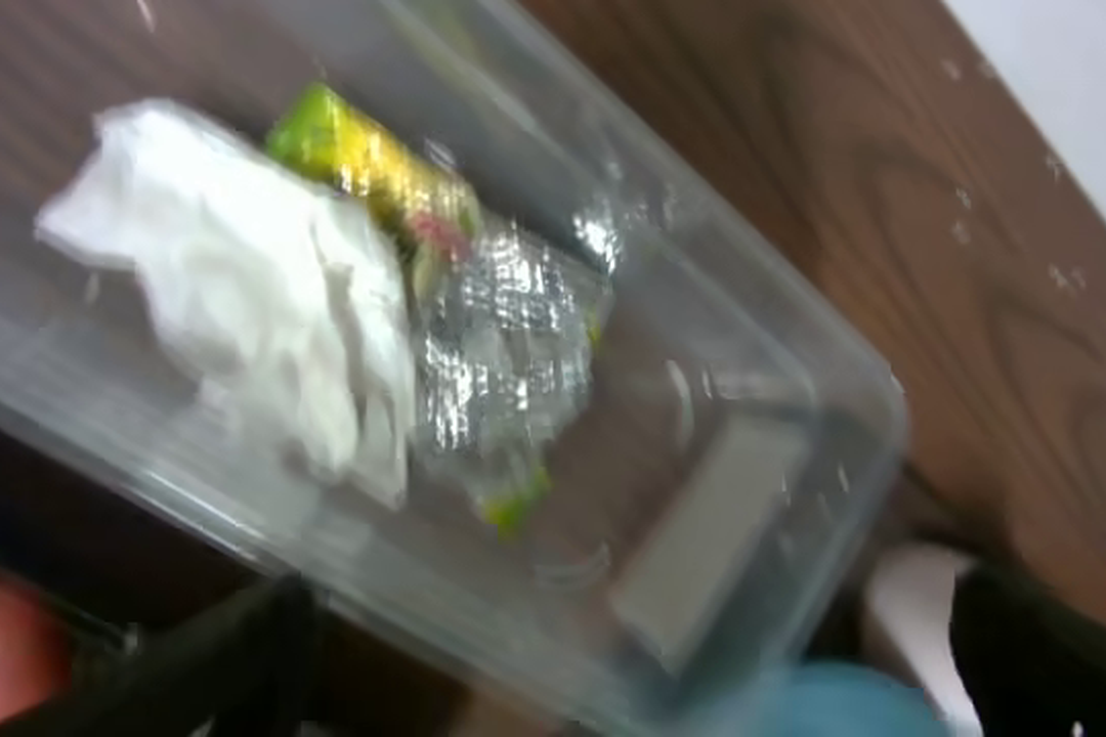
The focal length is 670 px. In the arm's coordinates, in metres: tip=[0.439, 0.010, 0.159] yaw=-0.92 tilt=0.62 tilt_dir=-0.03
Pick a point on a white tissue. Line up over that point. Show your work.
White tissue: at (240, 287)
Spot straight below the gripper: (449, 469)
Gap right in the picture ~ -0.065 m
Gap up in the picture ~ 0.058 m
Picture right, in the arm's axes = (cos(yaw), sin(yaw)) = (cos(-0.92), sin(-0.92)) = (0.606, -0.796)
Picture up, in the arm's axes = (-sin(yaw), cos(yaw)) = (0.796, 0.606)
Move = gap right * picture right + gap up * picture up = -0.065 * (0.606, -0.796) + 0.058 * (0.796, 0.606) = (0.007, 0.087) m
Goal = tip + move = (0.439, 0.010) + (0.007, 0.087) = (0.446, 0.097) m
Length of the move = sqrt(0.007**2 + 0.087**2) = 0.087 m
Lined up before moving (within 0.02 m)? 0.087 >= 0.02, so no
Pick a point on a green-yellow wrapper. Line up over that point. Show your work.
Green-yellow wrapper: at (375, 166)
Spot straight below the gripper: (449, 469)
Gap right in the picture ~ -0.028 m
Gap up in the picture ~ 0.099 m
Picture right, in the arm's axes = (cos(yaw), sin(yaw)) = (cos(-0.92), sin(-0.92)) = (0.606, -0.796)
Picture up, in the arm's axes = (-sin(yaw), cos(yaw)) = (0.796, 0.606)
Move = gap right * picture right + gap up * picture up = -0.028 * (0.606, -0.796) + 0.099 * (0.796, 0.606) = (0.062, 0.082) m
Goal = tip + move = (0.439, 0.010) + (0.062, 0.082) = (0.501, 0.092) m
Length of the move = sqrt(0.062**2 + 0.082**2) = 0.103 m
Lined up before moving (within 0.02 m)? 0.103 >= 0.02, so no
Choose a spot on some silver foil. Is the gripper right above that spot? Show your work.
Silver foil: at (506, 336)
Spot straight below the gripper: (449, 469)
Gap right in the picture ~ 0.017 m
Gap up in the picture ~ 0.047 m
Picture right, in the arm's axes = (cos(yaw), sin(yaw)) = (cos(-0.92), sin(-0.92)) = (0.606, -0.796)
Picture up, in the arm's axes = (-sin(yaw), cos(yaw)) = (0.796, 0.606)
Move = gap right * picture right + gap up * picture up = 0.017 * (0.606, -0.796) + 0.047 * (0.796, 0.606) = (0.048, 0.015) m
Goal = tip + move = (0.439, 0.010) + (0.048, 0.015) = (0.487, 0.025) m
Length of the move = sqrt(0.048**2 + 0.015**2) = 0.050 m
Lined up (within 0.02 m)? 0.050 >= 0.02, so no
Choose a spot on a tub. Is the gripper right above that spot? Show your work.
Tub: at (793, 389)
Spot straight below the gripper: (449, 469)
Gap right in the picture ~ 0.098 m
Gap up in the picture ~ 0.030 m
Picture right, in the arm's axes = (cos(yaw), sin(yaw)) = (cos(-0.92), sin(-0.92)) = (0.606, -0.796)
Picture up, in the arm's axes = (-sin(yaw), cos(yaw)) = (0.796, 0.606)
Move = gap right * picture right + gap up * picture up = 0.098 * (0.606, -0.796) + 0.030 * (0.796, 0.606) = (0.083, -0.060) m
Goal = tip + move = (0.439, 0.010) + (0.083, -0.060) = (0.522, -0.050) m
Length of the move = sqrt(0.083**2 + (-0.060)**2) = 0.102 m
Lined up (within 0.02 m)? 0.102 >= 0.02, so no
